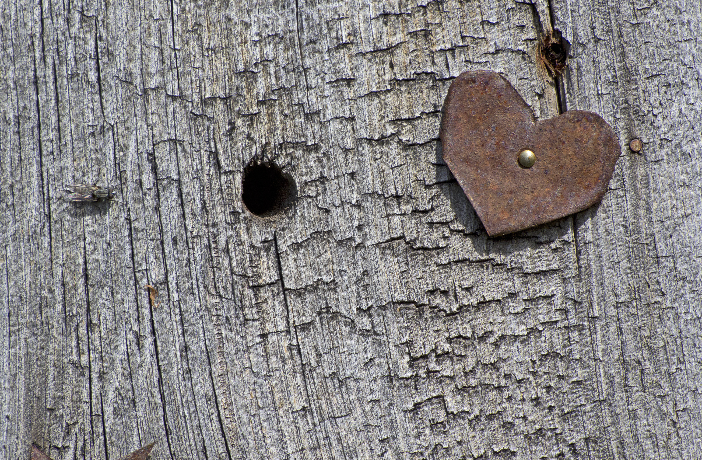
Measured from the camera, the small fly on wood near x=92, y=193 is 0.080 meters away.
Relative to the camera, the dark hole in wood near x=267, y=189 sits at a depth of 0.091 meters.
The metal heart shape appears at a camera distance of 0.079 meters.
